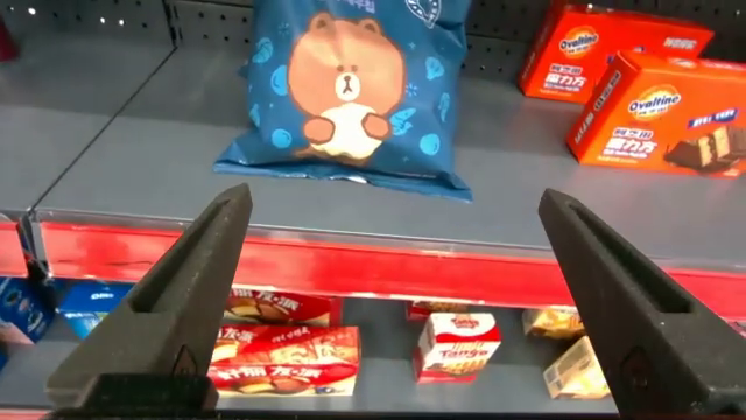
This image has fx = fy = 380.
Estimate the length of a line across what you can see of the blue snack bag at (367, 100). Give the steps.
True size ≈ 16.6 cm
Opposite edges: (248, 100), (456, 100)
Apparent size = 456 - 248 = 208 px
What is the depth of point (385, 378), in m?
0.64
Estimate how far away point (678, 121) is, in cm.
36.1
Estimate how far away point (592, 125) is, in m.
0.38
